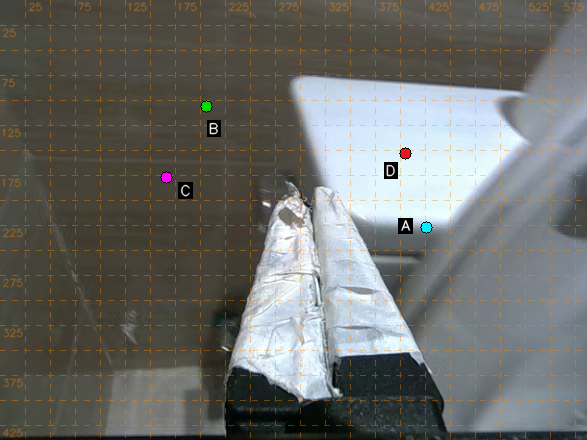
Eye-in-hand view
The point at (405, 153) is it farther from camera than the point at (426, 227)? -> yes
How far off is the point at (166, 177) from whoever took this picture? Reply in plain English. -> Around 19.1 in.
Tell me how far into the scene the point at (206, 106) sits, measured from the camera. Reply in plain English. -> I'd estimate 17.0 in.
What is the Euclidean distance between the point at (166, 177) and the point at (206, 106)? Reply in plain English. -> The distance is about 4.3 in.
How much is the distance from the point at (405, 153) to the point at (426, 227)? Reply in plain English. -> Close to 2.8 in.
